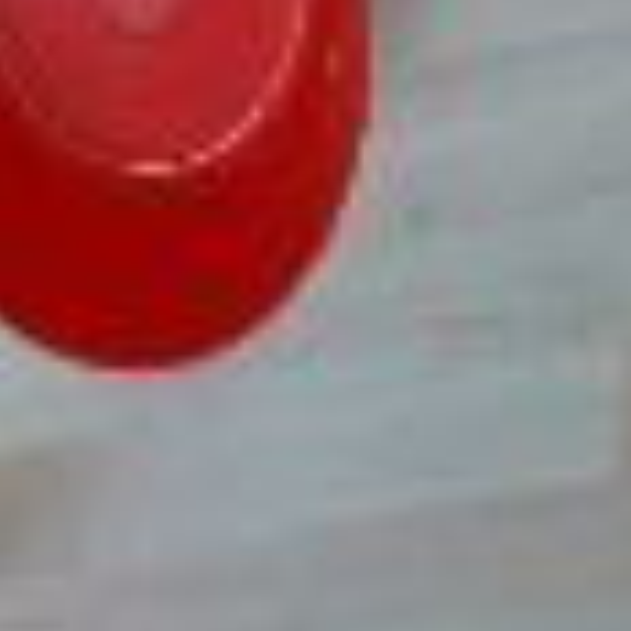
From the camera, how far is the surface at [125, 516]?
It's about 406 millimetres away.
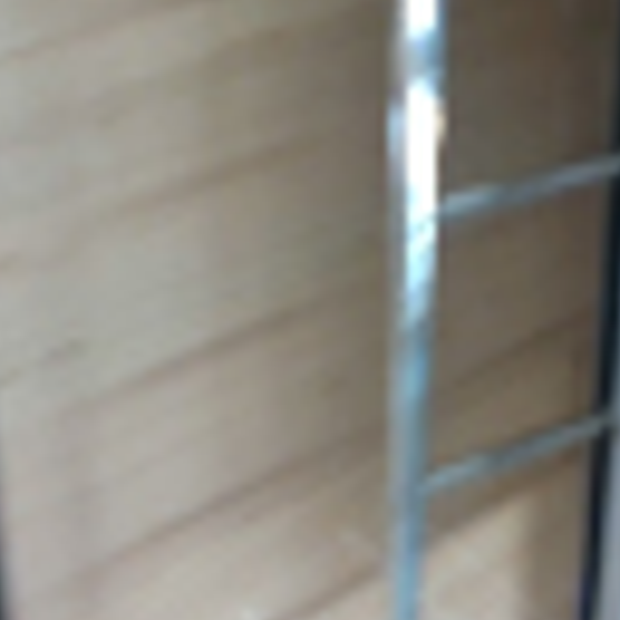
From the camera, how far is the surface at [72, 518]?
It's about 208 millimetres away.
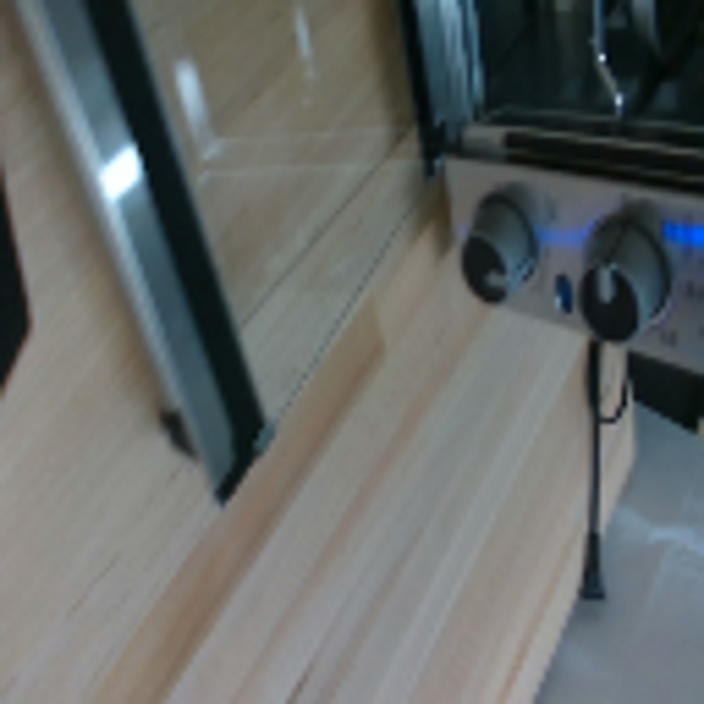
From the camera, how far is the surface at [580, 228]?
It's about 316 millimetres away.
